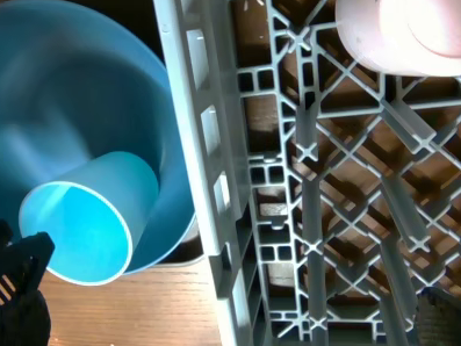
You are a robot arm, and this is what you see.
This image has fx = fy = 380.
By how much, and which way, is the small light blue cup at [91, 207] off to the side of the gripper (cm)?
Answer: Maybe 10 cm left.
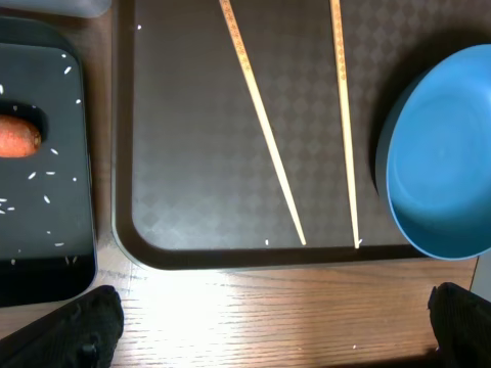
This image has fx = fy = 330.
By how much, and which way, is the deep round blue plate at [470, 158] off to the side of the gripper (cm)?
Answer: Maybe 22 cm right.
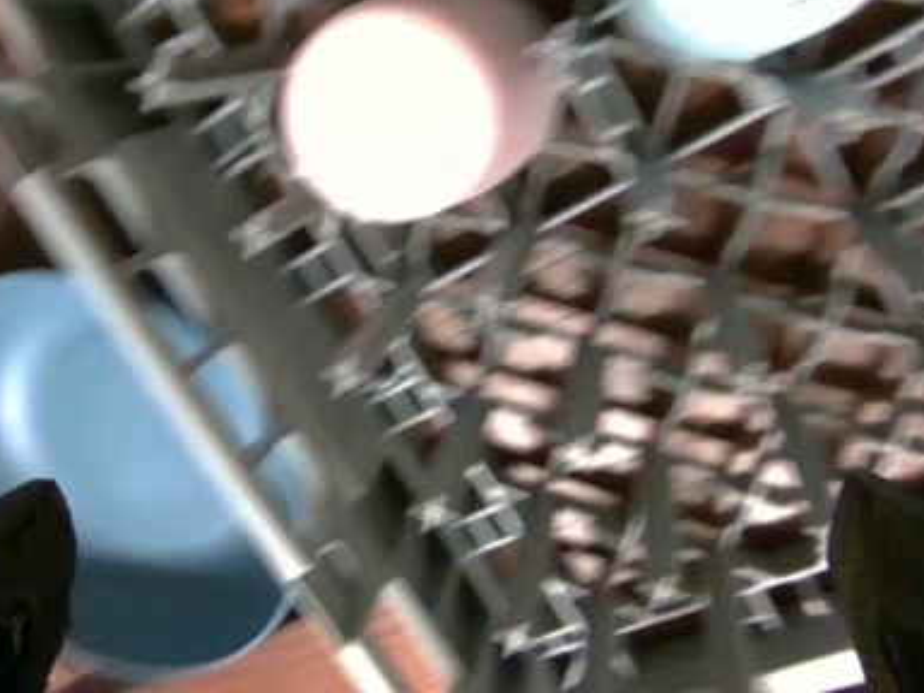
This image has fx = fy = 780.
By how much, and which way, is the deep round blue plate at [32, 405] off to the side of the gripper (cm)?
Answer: Maybe 20 cm left.
